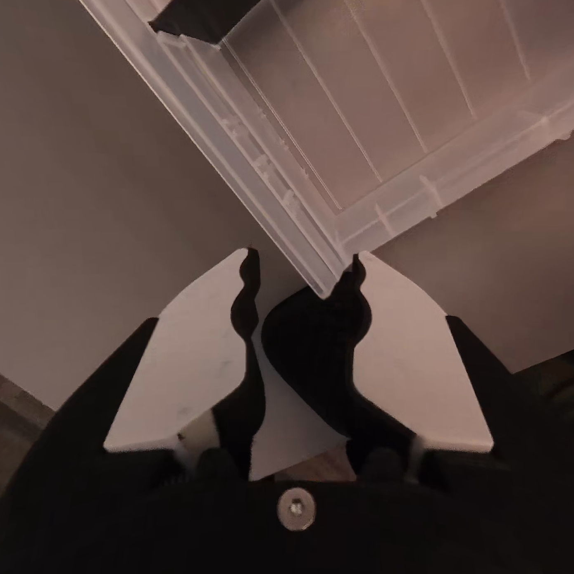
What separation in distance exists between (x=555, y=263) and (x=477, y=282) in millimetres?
58

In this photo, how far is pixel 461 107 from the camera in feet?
0.66

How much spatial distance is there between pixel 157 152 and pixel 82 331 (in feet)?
0.62

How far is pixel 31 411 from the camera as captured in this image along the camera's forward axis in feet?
5.17

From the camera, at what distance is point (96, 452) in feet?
0.21

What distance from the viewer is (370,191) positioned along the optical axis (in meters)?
0.23

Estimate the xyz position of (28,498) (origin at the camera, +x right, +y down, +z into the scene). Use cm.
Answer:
(-4.2, 3.5, 5.9)

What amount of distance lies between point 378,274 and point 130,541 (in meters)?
0.09

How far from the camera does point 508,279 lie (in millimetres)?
255

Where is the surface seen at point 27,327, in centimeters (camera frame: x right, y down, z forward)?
(-24.1, 3.6, 33.0)

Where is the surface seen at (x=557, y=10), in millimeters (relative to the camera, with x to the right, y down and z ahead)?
(153, -156, 173)

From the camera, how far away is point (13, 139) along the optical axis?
0.800 ft

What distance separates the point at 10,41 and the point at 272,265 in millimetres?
217

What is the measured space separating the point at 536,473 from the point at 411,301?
0.05 metres

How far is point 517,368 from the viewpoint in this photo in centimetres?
29.6

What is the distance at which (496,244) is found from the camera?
0.24m

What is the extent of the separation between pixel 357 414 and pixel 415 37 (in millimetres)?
218

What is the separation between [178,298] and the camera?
0.10 meters
